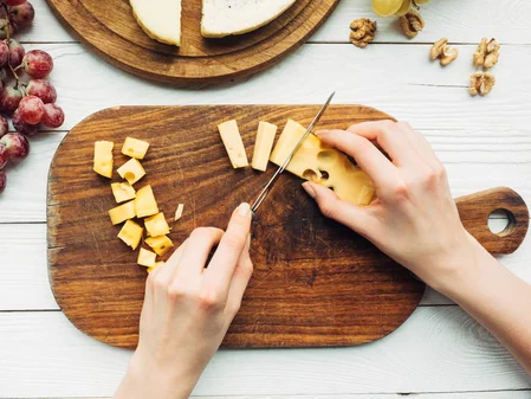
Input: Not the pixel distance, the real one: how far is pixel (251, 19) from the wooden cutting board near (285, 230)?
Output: Close to 18.6 centimetres.
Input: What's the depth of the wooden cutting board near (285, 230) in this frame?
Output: The depth is 79.8 centimetres.
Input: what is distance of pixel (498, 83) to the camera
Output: 83.9 centimetres or so.
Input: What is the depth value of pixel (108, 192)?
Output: Roughly 79.7 centimetres.
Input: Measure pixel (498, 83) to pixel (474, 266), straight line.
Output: Approximately 17.7 centimetres.
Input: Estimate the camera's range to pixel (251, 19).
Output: Its depth is about 78.8 centimetres.
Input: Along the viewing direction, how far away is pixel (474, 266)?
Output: About 78.0 centimetres from the camera.
